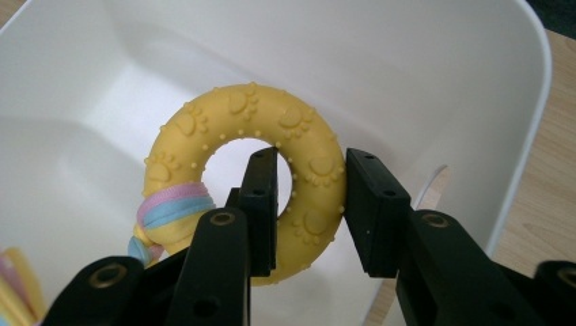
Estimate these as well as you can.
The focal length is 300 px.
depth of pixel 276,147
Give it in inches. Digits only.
3.9
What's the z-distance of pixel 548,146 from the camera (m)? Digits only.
0.234
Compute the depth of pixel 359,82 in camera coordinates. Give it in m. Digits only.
0.188
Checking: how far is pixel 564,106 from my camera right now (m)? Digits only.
0.242
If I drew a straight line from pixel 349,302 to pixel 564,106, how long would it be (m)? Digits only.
0.237
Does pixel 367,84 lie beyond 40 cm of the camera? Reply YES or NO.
NO
